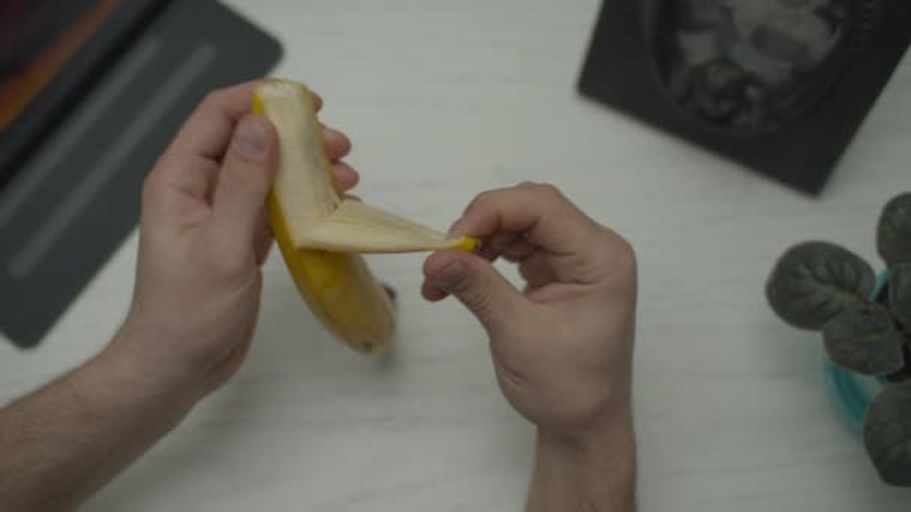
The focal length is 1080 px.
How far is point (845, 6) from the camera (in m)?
0.65
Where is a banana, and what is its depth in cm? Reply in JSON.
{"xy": [331, 228], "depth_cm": 56.3}
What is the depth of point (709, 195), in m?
0.74
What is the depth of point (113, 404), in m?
0.60
